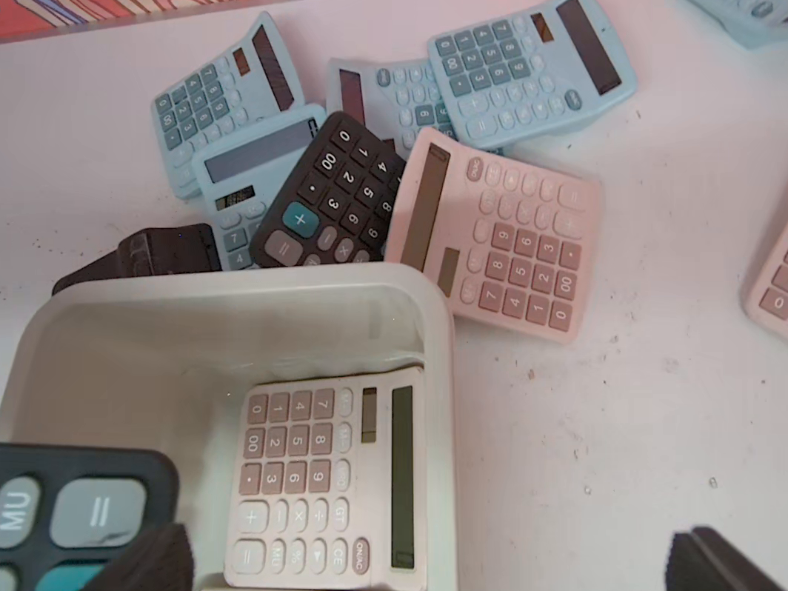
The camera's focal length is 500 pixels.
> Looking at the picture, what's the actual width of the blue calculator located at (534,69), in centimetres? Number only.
15.1
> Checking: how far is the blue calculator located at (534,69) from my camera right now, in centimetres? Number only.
41.5
